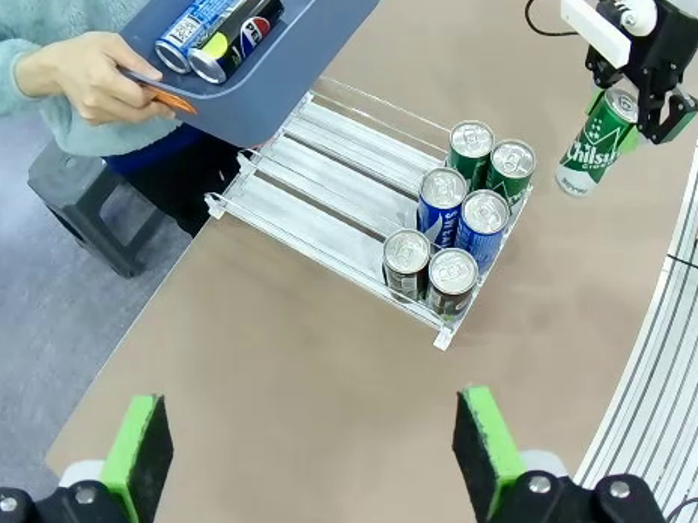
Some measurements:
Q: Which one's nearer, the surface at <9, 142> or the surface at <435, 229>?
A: the surface at <435, 229>
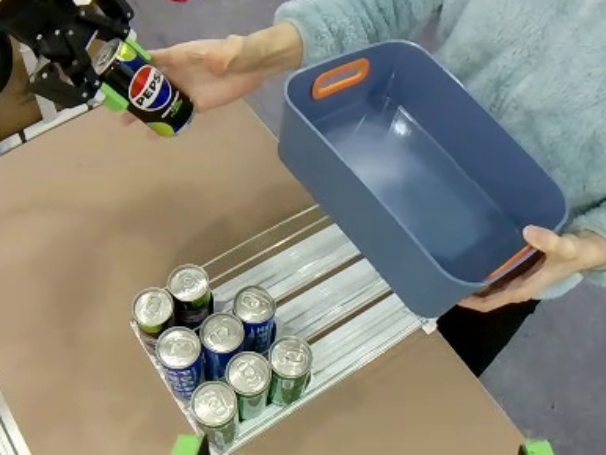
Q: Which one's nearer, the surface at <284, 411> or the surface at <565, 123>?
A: the surface at <565, 123>
